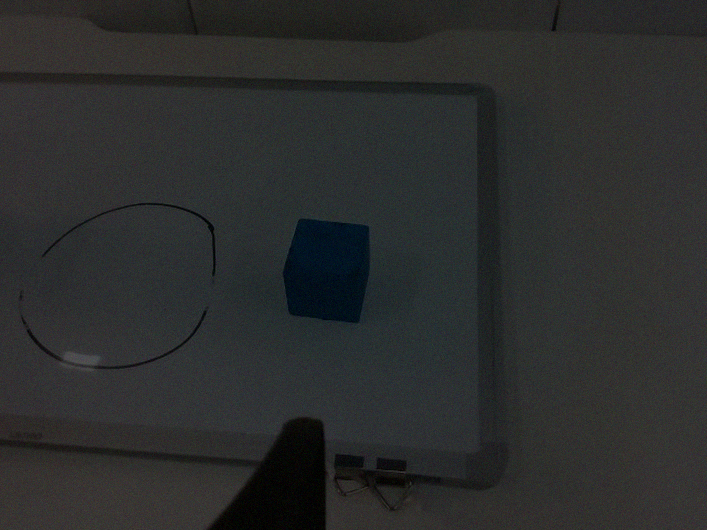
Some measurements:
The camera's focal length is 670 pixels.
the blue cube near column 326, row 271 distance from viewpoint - 42.6 cm
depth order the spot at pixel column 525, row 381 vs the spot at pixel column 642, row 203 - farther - the spot at pixel column 642, row 203
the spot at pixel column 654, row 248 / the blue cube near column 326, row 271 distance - 25.2 cm
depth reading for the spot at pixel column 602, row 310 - 46.7 cm
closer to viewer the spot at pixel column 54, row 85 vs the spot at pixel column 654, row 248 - the spot at pixel column 654, row 248
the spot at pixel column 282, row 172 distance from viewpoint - 56.9 cm
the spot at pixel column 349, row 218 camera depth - 53.0 cm
